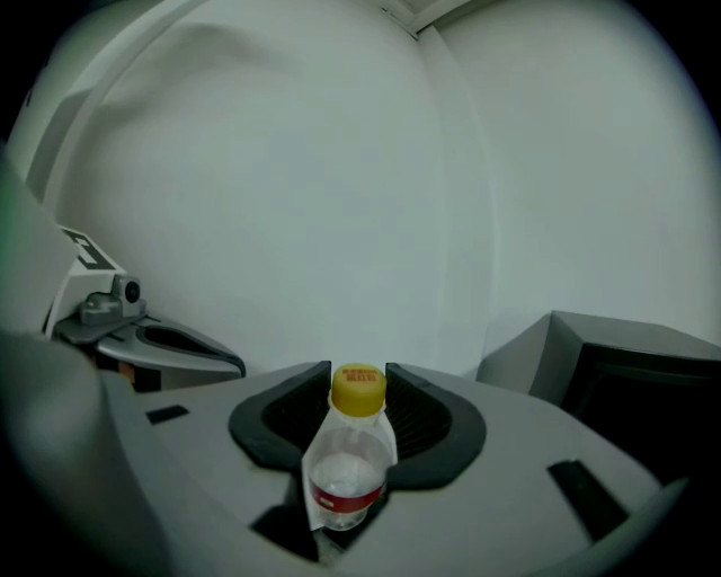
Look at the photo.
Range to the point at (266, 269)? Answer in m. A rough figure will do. 0.23 m.
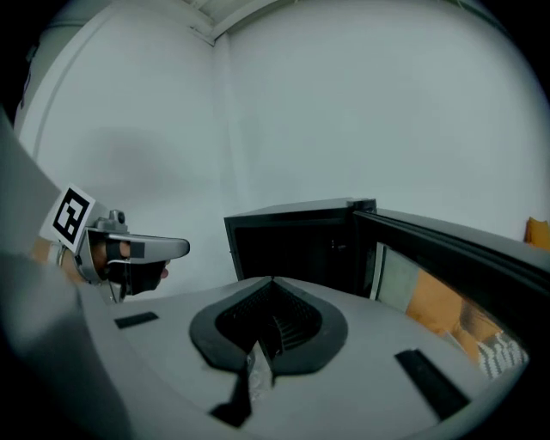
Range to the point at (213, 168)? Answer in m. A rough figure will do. 0.74 m.
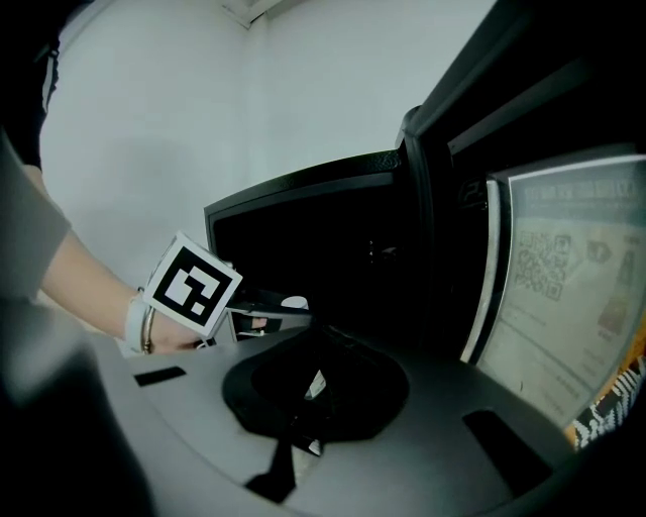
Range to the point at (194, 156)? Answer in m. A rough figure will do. 0.45 m.
